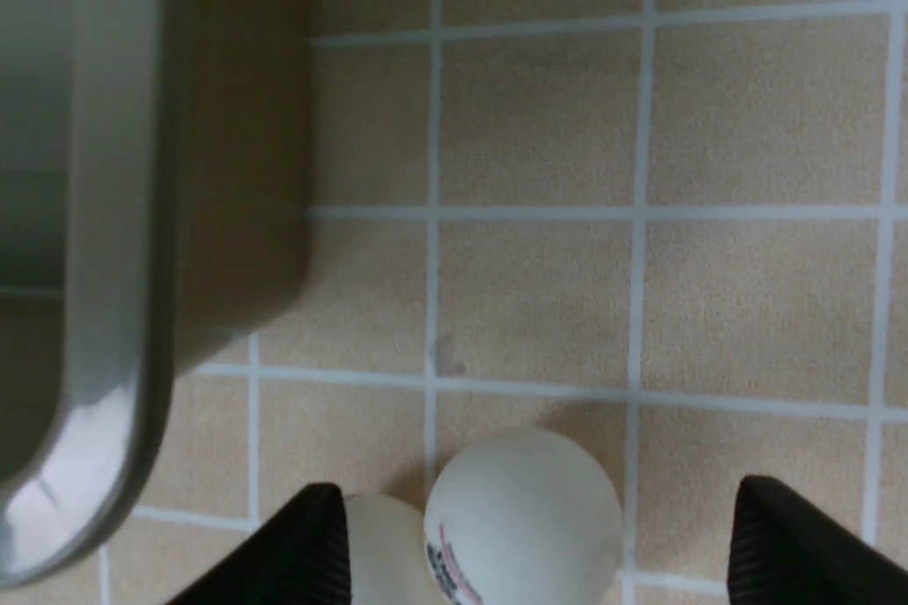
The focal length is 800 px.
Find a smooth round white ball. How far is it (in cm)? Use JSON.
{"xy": [525, 507], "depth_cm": 14.6}
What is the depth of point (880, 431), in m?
0.160
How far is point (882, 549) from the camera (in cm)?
16.2
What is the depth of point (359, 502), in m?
0.171
